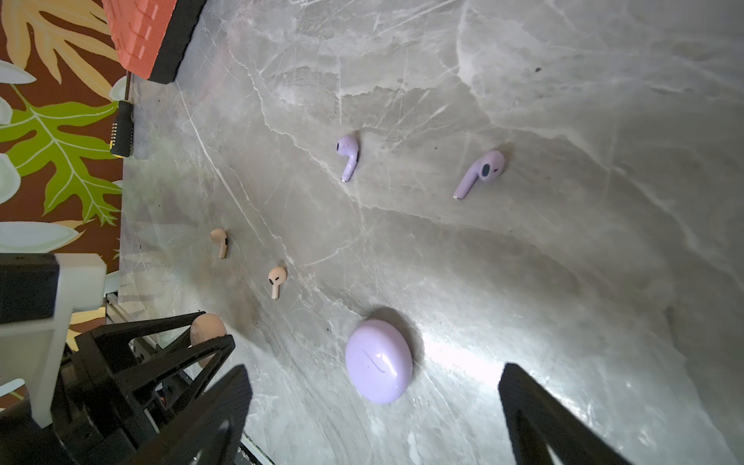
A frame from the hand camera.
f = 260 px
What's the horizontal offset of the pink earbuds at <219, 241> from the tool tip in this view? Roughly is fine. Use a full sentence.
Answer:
The TCP must translate sideways to align with the pink earbuds at <219, 241>, by 0.18 meters to the left.
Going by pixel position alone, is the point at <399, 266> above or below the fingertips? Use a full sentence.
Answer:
In the picture, the point at <399, 266> is above the fingertips.
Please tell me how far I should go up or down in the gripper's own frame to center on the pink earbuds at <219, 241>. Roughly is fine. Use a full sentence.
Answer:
The gripper's vertical error to the pink earbuds at <219, 241>, expressed in its own frame, is 0.06 meters down.
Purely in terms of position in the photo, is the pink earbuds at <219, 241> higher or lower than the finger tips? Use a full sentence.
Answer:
In the photo, the pink earbuds at <219, 241> appears higher than the finger tips.
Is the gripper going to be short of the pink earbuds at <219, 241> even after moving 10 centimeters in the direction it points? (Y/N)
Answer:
Y.
